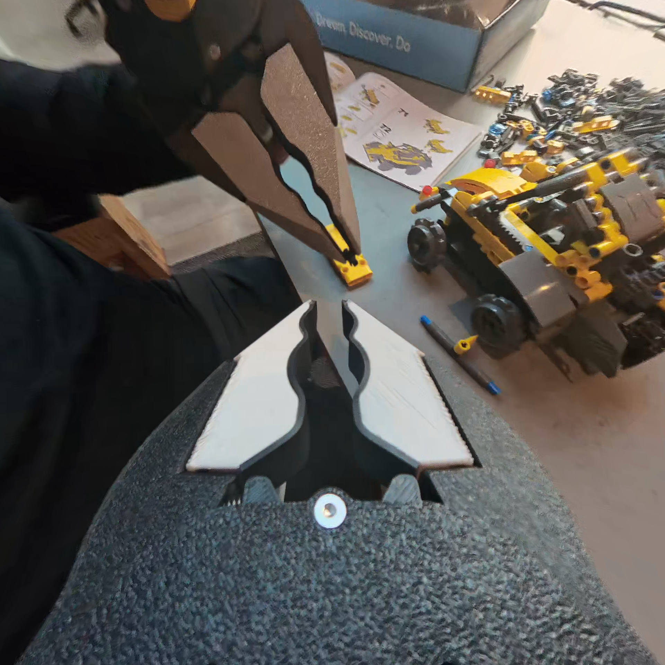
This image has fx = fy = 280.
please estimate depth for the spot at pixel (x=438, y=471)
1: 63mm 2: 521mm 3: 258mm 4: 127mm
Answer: 1
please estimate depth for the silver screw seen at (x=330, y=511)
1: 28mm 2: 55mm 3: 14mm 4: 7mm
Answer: 2
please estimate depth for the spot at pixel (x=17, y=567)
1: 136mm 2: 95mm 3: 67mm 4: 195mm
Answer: 1
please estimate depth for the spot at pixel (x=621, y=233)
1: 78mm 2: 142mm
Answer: 2
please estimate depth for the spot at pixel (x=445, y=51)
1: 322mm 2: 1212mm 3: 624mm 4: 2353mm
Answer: 1
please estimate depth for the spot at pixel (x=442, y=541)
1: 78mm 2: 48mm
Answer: 2
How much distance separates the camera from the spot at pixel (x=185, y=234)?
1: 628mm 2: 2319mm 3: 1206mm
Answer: 3
